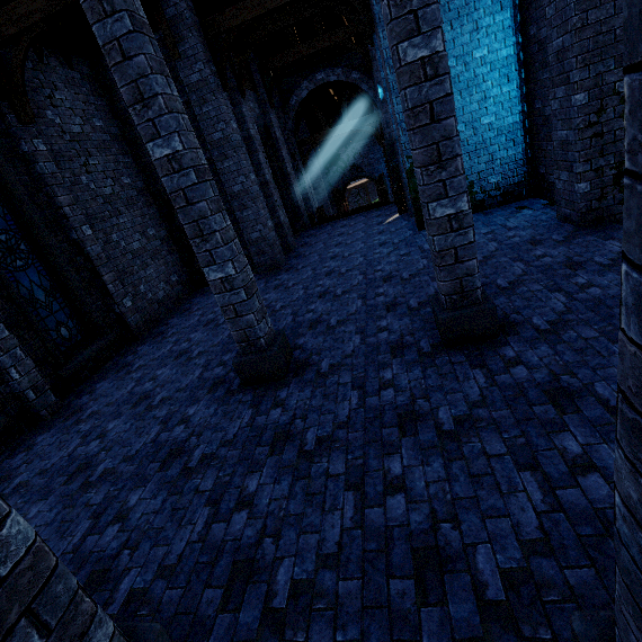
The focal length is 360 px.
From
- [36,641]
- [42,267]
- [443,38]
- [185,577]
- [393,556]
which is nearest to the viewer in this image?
[36,641]

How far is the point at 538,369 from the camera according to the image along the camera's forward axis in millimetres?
4032

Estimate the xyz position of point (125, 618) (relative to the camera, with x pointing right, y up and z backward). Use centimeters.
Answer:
(-157, -239, -297)

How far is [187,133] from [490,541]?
5.13 meters

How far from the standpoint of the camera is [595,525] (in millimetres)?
2542

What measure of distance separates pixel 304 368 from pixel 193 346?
344cm

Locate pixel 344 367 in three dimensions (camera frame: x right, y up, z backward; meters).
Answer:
(0.33, -0.67, -5.28)

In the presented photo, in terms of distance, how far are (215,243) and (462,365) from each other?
11.6 ft

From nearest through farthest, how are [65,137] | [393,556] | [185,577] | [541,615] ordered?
1. [541,615]
2. [393,556]
3. [185,577]
4. [65,137]

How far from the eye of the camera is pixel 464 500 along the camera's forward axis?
2977mm

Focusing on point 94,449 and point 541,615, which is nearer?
point 541,615

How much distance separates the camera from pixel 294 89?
56.3ft

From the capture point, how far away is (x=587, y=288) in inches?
204

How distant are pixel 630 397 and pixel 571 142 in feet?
25.5

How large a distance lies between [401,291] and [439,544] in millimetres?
4974

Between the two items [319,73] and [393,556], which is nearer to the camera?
[393,556]

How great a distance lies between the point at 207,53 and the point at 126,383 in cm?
890

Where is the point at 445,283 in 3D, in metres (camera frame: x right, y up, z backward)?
(1.59, 0.49, -4.62)

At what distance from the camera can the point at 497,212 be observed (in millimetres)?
10017

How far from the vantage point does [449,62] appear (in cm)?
898

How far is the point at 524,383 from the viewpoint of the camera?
12.9 ft

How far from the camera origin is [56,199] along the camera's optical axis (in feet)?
26.0
